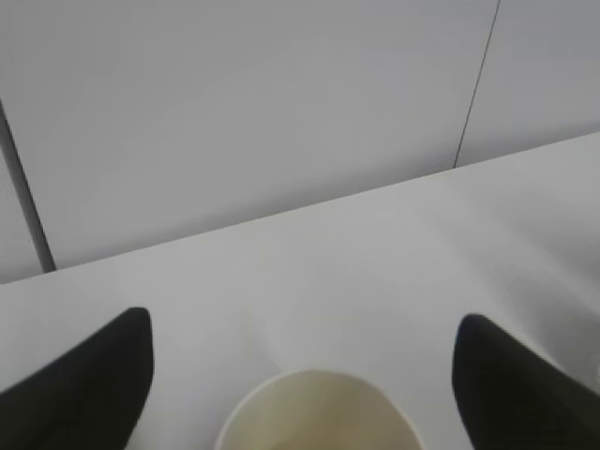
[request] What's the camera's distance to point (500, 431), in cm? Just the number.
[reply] 10
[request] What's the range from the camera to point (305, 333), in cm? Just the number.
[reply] 29
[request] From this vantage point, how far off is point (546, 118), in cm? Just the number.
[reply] 52
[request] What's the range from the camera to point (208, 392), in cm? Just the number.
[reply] 26
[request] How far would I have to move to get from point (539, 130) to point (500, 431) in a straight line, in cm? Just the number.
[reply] 50
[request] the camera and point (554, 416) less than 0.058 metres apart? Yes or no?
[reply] no
